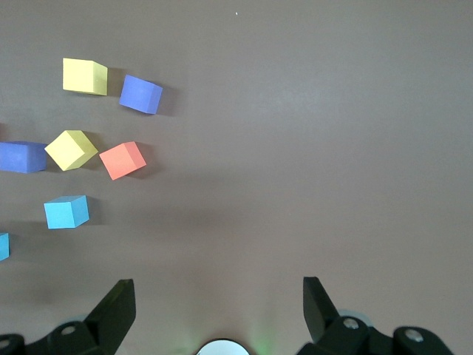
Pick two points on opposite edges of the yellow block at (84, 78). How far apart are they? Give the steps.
Real size: about 6.3 cm
Opposite edges: (83, 92), (86, 60)
Apparent size = sqrt((86 - 83)^2 + (92 - 60)^2) = 32 px
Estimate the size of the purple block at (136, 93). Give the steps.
Real size: about 7.5 cm
Opposite edges: (122, 89), (158, 100)
Apparent size = sqrt((158 - 122)^2 + (100 - 89)^2) = 38 px
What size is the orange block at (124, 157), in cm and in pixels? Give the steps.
Real size: about 7.6 cm
Opposite edges: (106, 167), (139, 151)
Apparent size = sqrt((139 - 106)^2 + (167 - 151)^2) = 37 px
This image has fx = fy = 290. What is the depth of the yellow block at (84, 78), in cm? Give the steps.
Distance from the camera = focal length * real size / apparent size = 290 * 6.3 / 32 = 57.1 cm
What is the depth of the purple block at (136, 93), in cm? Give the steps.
Distance from the camera = focal length * real size / apparent size = 290 * 7.5 / 38 = 57.2 cm
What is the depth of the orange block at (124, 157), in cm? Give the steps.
Distance from the camera = focal length * real size / apparent size = 290 * 7.6 / 37 = 59.6 cm
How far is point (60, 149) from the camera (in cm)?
59.2
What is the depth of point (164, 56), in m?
0.616
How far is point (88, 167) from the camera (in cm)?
66.0
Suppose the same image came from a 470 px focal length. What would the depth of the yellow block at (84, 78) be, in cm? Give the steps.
Distance from the camera = focal length * real size / apparent size = 470 * 6.3 / 32 = 92.5 cm
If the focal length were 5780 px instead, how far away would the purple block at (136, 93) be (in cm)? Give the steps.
Distance from the camera = focal length * real size / apparent size = 5780 * 7.5 / 38 = 1140.8 cm
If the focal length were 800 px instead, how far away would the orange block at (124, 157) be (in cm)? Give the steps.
Distance from the camera = focal length * real size / apparent size = 800 * 7.6 / 37 = 164.3 cm
